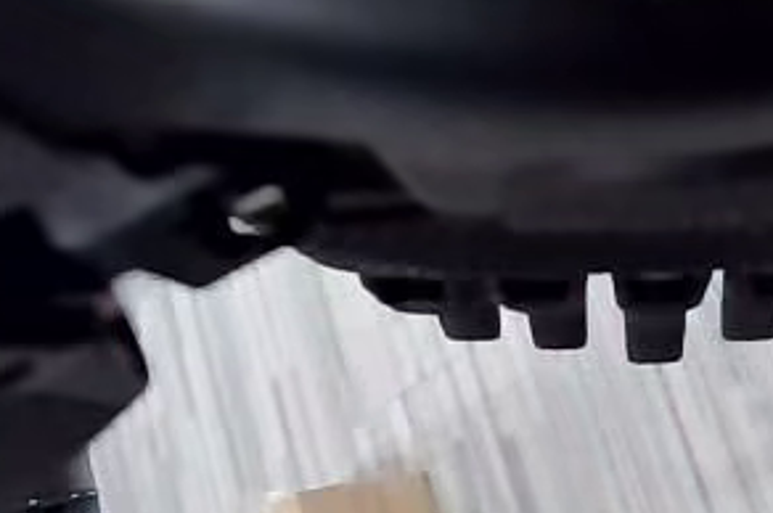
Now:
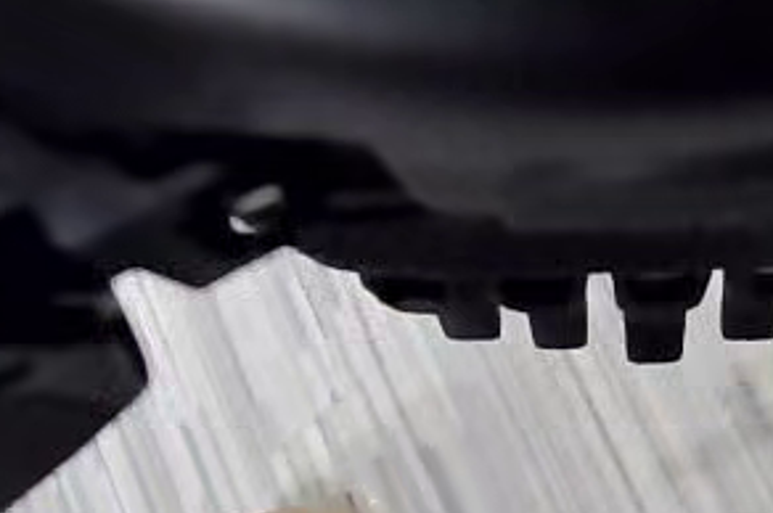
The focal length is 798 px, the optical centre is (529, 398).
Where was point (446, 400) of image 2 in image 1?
[530, 391]
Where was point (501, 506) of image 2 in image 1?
[575, 509]
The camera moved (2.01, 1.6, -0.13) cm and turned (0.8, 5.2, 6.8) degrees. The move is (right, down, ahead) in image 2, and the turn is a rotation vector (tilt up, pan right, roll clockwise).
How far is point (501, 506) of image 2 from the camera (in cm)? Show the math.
Match in image 1: (575, 509)
Lens distortion: small
Without the rotation = (575, 509) rotated by (-0.8, -5.2, -6.8) degrees = (516, 518)
Shift in x = 516 - 501 = 15 px
Pixels from centre = 516 - 529 = -13 px
Depth = (focal length · move right - pixels from centre · move ahead) / shift = (798 · 2.01 - (-13) · (-0.13)) / 15 = (1603.98 - 1.69) / 15 = 1602.29 / 15 = 106.8 cm
